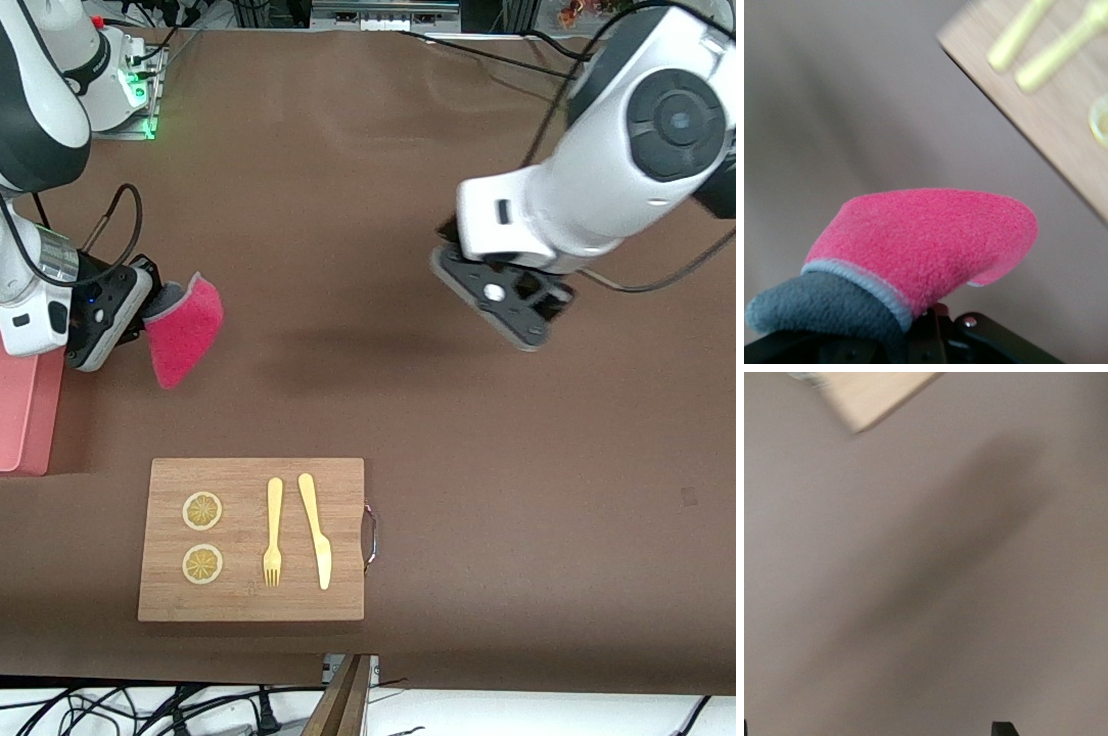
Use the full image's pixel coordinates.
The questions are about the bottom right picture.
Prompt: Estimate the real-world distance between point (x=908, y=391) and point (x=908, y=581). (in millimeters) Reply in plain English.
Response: It comes to 232 mm.

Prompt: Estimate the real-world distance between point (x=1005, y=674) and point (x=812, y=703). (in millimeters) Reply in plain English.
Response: It comes to 261 mm.

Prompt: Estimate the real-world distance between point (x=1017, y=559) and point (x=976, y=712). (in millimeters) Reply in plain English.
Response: It comes to 216 mm.

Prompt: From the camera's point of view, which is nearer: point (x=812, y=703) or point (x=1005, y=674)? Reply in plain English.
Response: That would be point (x=812, y=703).

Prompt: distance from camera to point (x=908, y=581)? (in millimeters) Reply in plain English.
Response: It's about 522 mm away.

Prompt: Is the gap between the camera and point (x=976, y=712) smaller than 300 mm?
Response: No.

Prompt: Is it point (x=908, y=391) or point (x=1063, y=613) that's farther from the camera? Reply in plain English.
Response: That's point (x=1063, y=613).

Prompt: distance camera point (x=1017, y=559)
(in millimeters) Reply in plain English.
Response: Close to 566 mm.

